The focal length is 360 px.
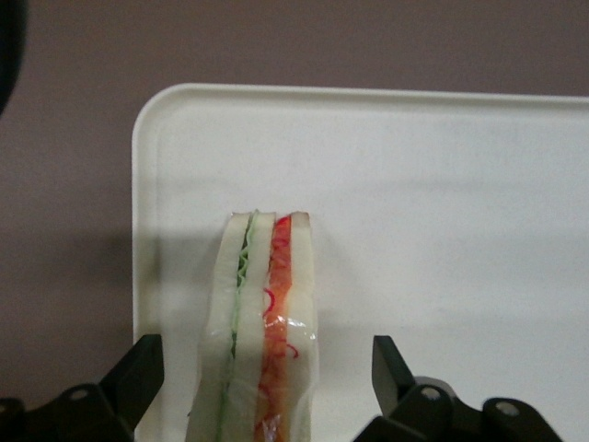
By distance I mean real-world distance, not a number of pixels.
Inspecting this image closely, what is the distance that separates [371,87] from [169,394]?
0.227m

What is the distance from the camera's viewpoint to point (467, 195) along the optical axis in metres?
0.225

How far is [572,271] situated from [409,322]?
11.3cm

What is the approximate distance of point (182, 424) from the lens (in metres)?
0.221

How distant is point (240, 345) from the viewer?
12.9cm

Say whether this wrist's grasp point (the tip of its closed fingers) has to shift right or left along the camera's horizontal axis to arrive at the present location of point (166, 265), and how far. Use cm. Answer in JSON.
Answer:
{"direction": "left", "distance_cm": 6.7}

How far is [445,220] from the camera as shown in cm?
22.4

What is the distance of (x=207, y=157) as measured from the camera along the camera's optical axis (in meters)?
0.215

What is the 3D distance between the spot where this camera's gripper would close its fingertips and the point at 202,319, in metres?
0.072

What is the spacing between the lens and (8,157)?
0.694ft

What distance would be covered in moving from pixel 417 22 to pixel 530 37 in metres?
0.073

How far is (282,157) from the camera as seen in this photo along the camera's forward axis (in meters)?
0.218

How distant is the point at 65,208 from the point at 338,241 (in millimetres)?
167

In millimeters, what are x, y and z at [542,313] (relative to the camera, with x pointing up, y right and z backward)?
(-57, 160, -230)

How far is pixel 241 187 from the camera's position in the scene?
0.217 m

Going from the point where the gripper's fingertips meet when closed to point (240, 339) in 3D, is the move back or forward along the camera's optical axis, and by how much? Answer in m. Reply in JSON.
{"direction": "back", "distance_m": 0.034}

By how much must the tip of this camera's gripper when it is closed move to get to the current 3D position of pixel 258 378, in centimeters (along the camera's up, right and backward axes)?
(-0.2, -0.2, 3.6)

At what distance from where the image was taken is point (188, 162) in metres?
0.214

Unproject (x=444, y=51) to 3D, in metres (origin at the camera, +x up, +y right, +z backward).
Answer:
(0.109, 0.092, -0.221)

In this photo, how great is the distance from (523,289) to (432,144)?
111mm

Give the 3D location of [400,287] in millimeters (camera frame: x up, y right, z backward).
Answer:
(-39, 65, -225)

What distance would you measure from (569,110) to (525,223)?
0.077m
